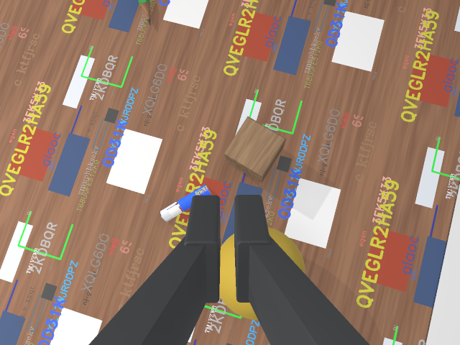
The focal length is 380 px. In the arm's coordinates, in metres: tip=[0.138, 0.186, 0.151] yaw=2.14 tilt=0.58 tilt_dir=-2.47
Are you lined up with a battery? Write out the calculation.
Battery: pixel (182, 204)
Going straight down, the gripper lands at: (240, 229)
Offset right in the picture ~ -0.046 m
Offset up in the picture ~ 0.021 m
Picture right, in the arm's axes = (cos(yaw), sin(yaw)) = (cos(2.14), sin(2.14)) = (-0.539, 0.842)
Picture up, in the arm's axes = (-sin(yaw), cos(yaw)) = (-0.842, -0.539)
Move = offset right * picture right + offset up * picture up = -0.046 * (-0.539, 0.842) + 0.021 * (-0.842, -0.539) = (0.007, -0.050) m
Target = tip + move = (0.138, 0.186) + (0.007, -0.050) = (0.145, 0.136) m
Distance to move = sqrt(0.007**2 + (-0.050)**2) = 0.050 m
Lined up (within 0.02 m)? 0.050 >= 0.02, so no
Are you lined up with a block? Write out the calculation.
Block: pixel (254, 149)
Going straight down, the gripper lands at: (240, 229)
Offset right in the picture ~ 0.013 m
Offset up in the picture ~ 0.061 m
Picture right, in the arm's axes = (cos(yaw), sin(yaw)) = (cos(2.14), sin(2.14)) = (-0.539, 0.842)
Picture up, in the arm's axes = (-sin(yaw), cos(yaw)) = (-0.842, -0.539)
Move = offset right * picture right + offset up * picture up = 0.013 * (-0.539, 0.842) + 0.061 * (-0.842, -0.539) = (-0.058, -0.022) m
Target = tip + move = (0.138, 0.186) + (-0.058, -0.022) = (0.080, 0.164) m
Distance to move = sqrt((-0.058)**2 + (-0.022)**2) = 0.062 m
Lined up (within 0.02 m)? 0.062 >= 0.02, so no
